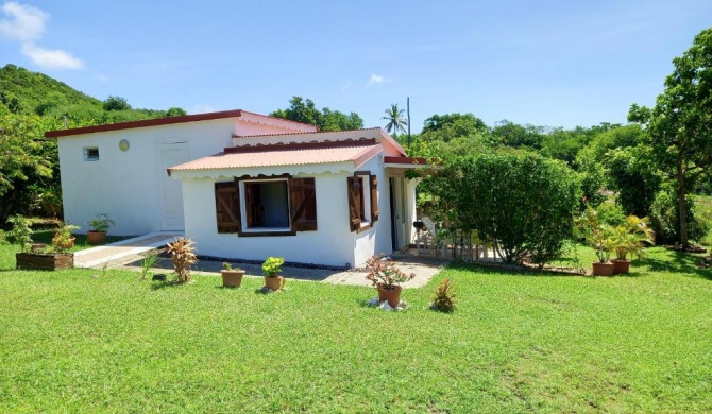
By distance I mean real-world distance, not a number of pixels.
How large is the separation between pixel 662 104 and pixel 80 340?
19.5 m

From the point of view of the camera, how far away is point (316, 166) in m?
11.8

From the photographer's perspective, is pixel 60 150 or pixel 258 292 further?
pixel 60 150

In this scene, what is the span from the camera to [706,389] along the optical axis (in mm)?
5215

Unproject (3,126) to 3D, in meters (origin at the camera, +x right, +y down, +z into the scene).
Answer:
(-11.19, -2.55, 14.59)

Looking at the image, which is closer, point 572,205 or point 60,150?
point 572,205

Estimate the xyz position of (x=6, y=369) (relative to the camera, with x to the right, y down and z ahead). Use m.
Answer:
(-4.08, 1.91, 5.38)

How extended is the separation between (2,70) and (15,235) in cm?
5643

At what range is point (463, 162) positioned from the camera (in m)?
13.6

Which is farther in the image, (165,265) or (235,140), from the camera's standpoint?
(235,140)

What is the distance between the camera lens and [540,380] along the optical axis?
5340mm

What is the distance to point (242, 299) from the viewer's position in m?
8.56

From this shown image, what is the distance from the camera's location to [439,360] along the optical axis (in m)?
5.84

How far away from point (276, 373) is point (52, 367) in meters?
2.68

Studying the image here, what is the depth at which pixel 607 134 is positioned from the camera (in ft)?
253

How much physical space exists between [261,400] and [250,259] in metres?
8.47

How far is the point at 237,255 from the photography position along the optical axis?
42.8ft

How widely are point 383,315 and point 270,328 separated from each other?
195cm

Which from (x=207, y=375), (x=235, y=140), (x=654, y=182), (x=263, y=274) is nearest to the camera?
(x=207, y=375)

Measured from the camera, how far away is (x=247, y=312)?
25.4 ft

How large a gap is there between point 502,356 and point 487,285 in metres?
4.69

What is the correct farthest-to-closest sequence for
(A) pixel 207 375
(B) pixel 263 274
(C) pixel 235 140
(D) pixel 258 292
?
(C) pixel 235 140 > (B) pixel 263 274 > (D) pixel 258 292 > (A) pixel 207 375

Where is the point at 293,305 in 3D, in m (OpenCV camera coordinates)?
(-1.13, 1.78, 8.34)
